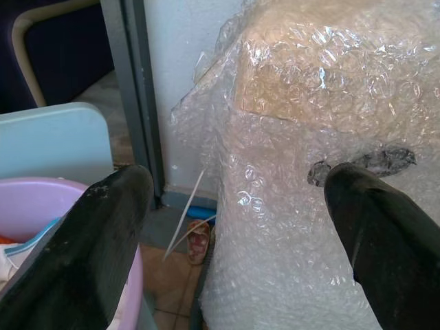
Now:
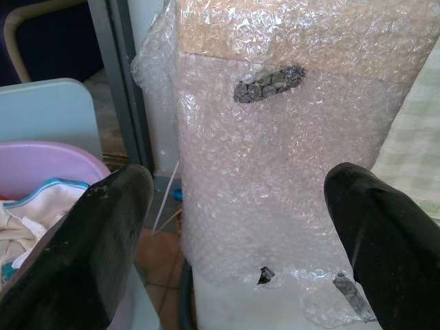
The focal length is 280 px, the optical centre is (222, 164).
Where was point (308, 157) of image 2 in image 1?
hidden
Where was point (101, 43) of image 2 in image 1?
[114, 54]
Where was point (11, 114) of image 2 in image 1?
[16, 145]
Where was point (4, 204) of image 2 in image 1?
[6, 250]
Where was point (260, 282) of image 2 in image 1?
out of view
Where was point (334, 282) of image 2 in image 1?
out of view
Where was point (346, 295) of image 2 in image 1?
out of view
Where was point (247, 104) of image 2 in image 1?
hidden
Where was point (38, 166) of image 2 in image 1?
[45, 204]
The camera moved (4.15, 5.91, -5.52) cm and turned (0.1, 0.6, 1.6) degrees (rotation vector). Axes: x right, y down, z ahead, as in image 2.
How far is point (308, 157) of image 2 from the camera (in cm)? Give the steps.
Match in image 1: hidden, so can't triangulate
Estimated depth ≈ 23.5 cm
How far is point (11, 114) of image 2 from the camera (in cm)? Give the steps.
Match in image 1: (16, 145)
Lens distortion: small
Without the rotation = (16, 145) rotated by (-0.1, -0.6, -1.6) degrees = (11, 151)
Shift in y = 151 − 114 = 37 px
Pixels from centre = 151 − 164 = -13 px
Depth = (focal length × move down − pixels from centre × move ahead) / shift = (280 × 5.91 − (-13) × (-5.52)) / 37 = (1654.8 − 71.76) / 37 = 1583.04 / 37 = 42.8 cm
